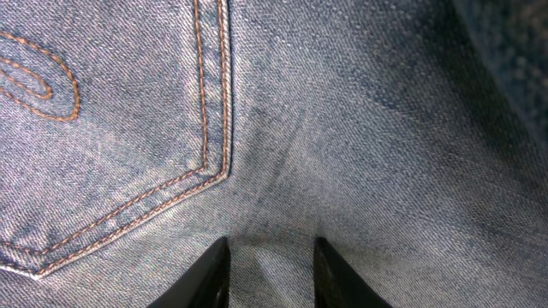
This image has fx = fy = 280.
The camera is separated from pixel column 342, row 42 by 0.089 m.
The image puts pixel column 525, row 172 at a depth of 0.095 m.
Pixel column 37, row 29 lies at roughly 0.091 m from the camera.
The segment joining pixel column 342, row 42 and pixel column 49, row 23 has a length of 0.097 m.
A string stretched from pixel column 174, row 44 to pixel column 322, row 128 would measure 0.057 m.
Seen from the camera, pixel column 322, row 128 lies at a depth of 0.095 m.
In this image, the depth of pixel column 179, row 58 is roughly 0.092 m.
From pixel column 525, row 172 to pixel column 37, row 29 it is 0.172 m.
